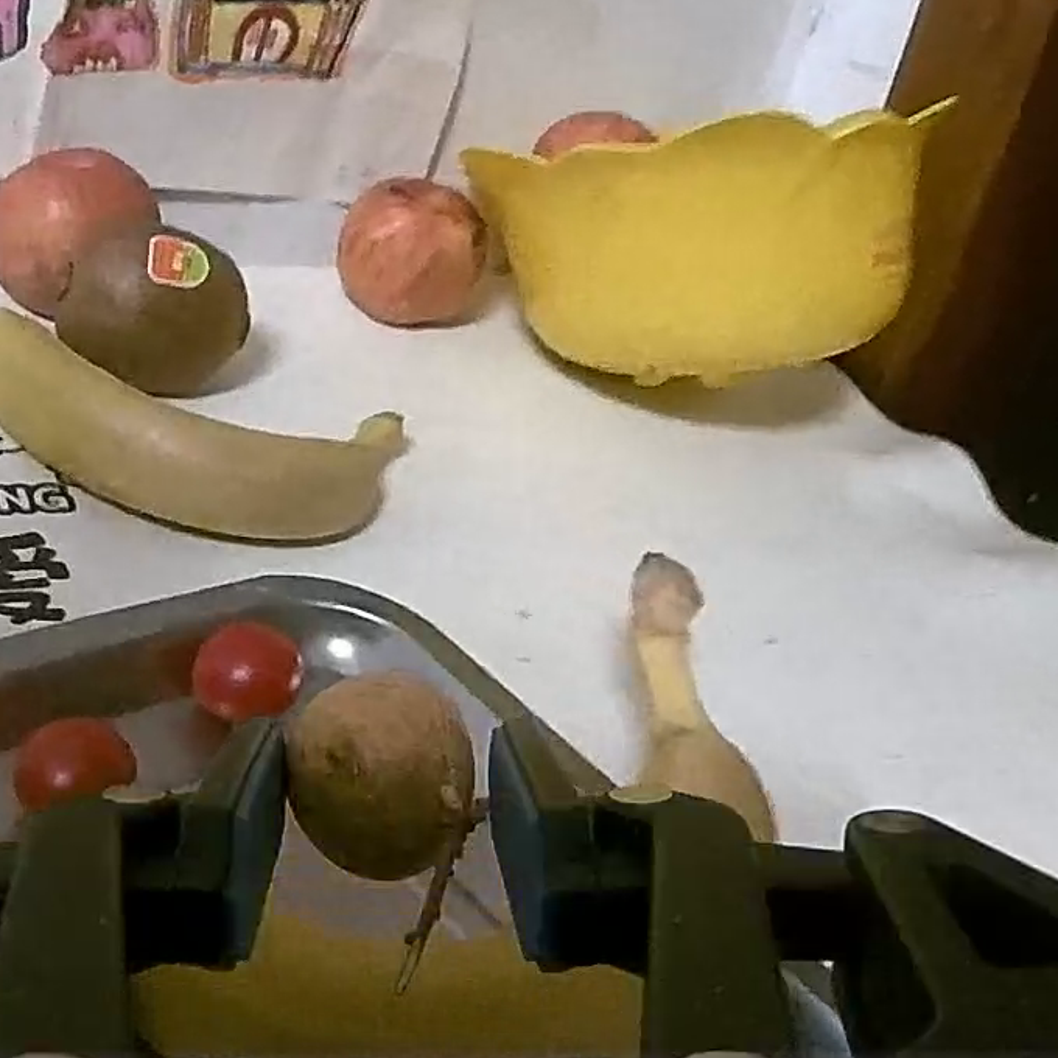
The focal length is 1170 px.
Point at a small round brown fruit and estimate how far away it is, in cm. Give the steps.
Pixel: (153, 305)
Opposite edges: (76, 261), (236, 351)
Apparent size = √((236 − 76)² + (351 − 261)²) = 184 px
Real size ≈ 6.2 cm
Distance = focal length × real size / apparent size = 1170 × 6.2 / 184 = 39.4 cm
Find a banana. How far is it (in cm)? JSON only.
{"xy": [204, 473], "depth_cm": 32.5}
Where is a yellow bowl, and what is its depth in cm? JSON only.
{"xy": [749, 241], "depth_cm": 40.0}
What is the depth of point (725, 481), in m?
0.45
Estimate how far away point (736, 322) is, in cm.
42.0
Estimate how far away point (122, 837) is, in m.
0.10
